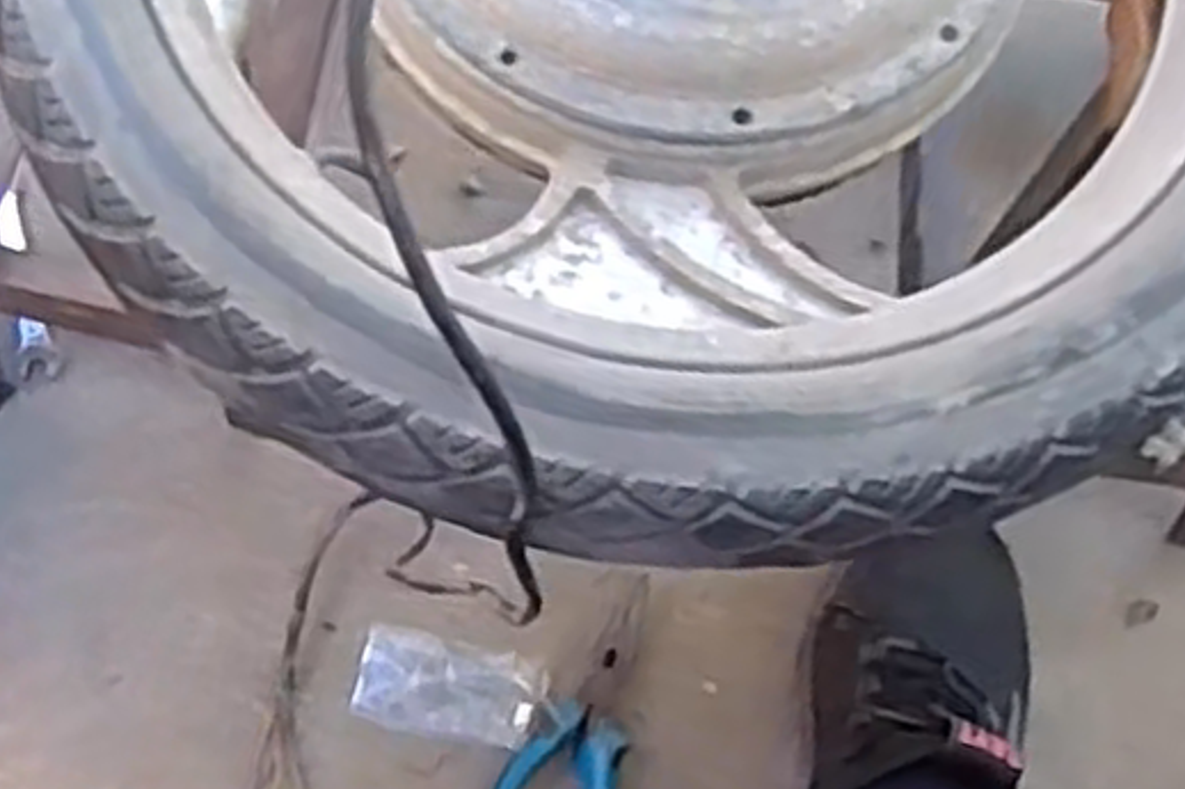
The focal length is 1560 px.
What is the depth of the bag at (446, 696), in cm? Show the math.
Endpoints: (358, 658), (543, 702)
Real size ≈ 9.0 cm
Size in the image = √((543 − 358)² + (702 − 658)²) = 190 px
Distance from the camera = focal length × real size ÷ size in the image = 1560 × 9.0 ÷ 190 = 73.9 cm
